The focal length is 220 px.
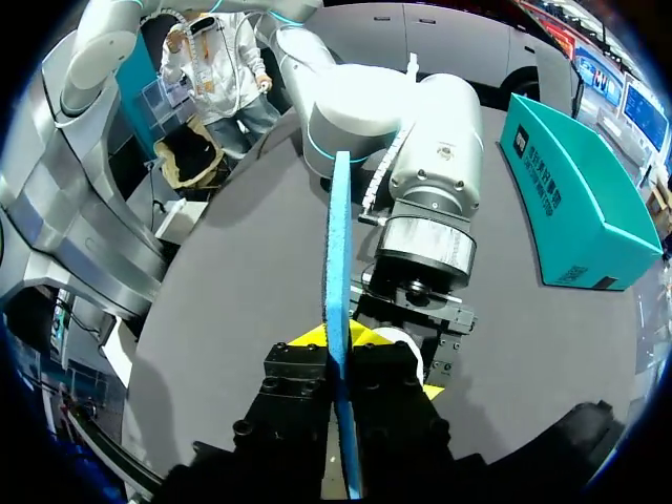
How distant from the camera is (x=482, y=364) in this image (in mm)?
185

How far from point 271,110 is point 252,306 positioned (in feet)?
3.630

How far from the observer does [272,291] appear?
28.0 cm

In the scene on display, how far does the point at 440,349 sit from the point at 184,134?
212.4 centimetres

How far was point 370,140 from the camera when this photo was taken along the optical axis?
0.225 m

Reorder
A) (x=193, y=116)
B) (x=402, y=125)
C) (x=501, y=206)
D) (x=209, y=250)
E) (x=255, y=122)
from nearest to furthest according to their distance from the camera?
1. (x=402, y=125)
2. (x=501, y=206)
3. (x=209, y=250)
4. (x=255, y=122)
5. (x=193, y=116)

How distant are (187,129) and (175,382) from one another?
1.970 m

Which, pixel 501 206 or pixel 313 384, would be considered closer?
pixel 313 384

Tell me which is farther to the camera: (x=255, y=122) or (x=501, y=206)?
(x=255, y=122)

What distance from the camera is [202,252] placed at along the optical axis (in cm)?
34.0

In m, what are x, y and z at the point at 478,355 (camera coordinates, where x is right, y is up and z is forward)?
(0.155, -0.128, 0.193)

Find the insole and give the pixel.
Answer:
[338, 240]

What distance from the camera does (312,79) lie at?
10.59 inches

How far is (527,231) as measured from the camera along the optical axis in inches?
10.42

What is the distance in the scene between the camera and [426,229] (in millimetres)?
120

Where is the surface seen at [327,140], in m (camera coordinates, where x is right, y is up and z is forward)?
(-0.016, 0.119, 0.242)

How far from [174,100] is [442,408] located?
9.386ft

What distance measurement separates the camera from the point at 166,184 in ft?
2.850
